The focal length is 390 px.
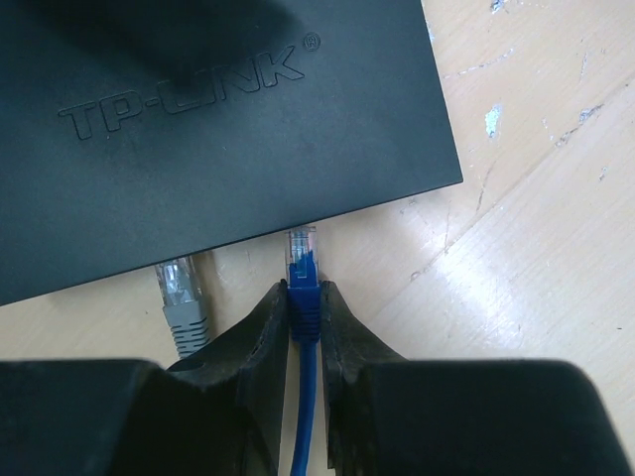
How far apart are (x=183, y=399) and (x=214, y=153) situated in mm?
91

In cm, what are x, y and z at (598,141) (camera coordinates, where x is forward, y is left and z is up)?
(14.3, -10.3, 3.7)

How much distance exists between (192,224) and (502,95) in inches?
4.64

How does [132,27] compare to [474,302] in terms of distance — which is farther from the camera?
[474,302]

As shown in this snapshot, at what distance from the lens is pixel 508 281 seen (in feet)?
0.485

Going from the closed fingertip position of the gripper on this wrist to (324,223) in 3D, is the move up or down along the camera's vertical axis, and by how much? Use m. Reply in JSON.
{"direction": "up", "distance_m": 0.026}

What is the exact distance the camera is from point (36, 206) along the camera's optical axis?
0.399ft

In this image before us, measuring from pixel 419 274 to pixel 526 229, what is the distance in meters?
0.043

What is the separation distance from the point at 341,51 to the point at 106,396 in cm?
11.2

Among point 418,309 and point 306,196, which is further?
point 418,309

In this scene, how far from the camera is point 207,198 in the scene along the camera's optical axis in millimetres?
121

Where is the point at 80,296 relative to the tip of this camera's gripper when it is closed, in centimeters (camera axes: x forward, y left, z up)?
(0.1, 8.7, -0.2)

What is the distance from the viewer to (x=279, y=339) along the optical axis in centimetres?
10.4

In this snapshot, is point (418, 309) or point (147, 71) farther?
point (418, 309)

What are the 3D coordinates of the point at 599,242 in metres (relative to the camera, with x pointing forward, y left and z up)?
(0.146, -0.105, -0.001)

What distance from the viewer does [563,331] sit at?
14.9 centimetres

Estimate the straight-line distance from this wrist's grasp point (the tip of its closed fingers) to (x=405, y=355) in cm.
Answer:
4.6

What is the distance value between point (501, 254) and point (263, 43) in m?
0.111

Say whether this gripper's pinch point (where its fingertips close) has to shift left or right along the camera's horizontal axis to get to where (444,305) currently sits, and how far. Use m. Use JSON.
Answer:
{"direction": "right", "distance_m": 0.053}

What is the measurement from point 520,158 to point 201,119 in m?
0.113

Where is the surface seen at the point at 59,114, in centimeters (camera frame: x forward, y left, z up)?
(11.9, 8.0, 3.9)

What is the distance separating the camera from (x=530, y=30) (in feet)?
0.457

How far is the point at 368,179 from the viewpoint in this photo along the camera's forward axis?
0.397 ft

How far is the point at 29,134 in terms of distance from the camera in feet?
0.392

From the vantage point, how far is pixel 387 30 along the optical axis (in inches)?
4.58
